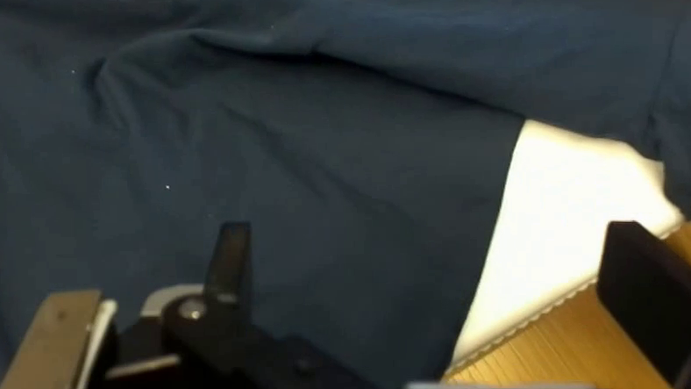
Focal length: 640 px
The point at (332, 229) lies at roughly 27.5 cm from the camera.
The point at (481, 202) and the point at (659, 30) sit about 11.4 cm from each other.
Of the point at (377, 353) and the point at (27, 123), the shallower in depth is the point at (377, 353).
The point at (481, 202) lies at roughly 28.0 cm from the camera.
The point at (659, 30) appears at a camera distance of 29.5 cm.
